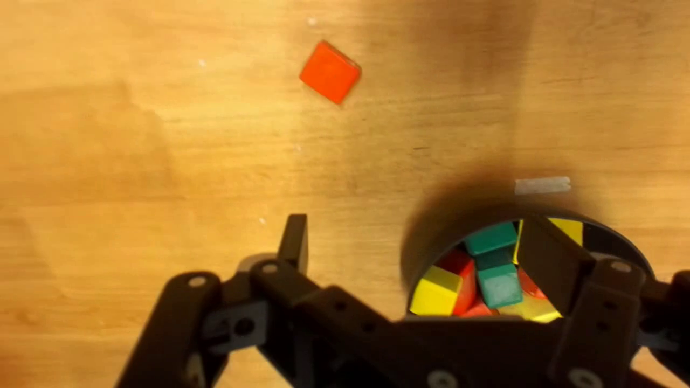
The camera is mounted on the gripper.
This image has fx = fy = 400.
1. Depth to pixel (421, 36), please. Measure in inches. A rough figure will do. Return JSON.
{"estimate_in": 10}
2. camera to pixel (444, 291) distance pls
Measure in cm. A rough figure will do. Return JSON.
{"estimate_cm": 27}
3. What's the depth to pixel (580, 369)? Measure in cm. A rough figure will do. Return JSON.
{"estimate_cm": 7}
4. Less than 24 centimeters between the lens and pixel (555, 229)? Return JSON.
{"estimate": true}
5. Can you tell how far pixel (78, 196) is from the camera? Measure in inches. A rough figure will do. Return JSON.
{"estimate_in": 13}
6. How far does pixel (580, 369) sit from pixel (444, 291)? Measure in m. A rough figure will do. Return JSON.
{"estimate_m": 0.21}
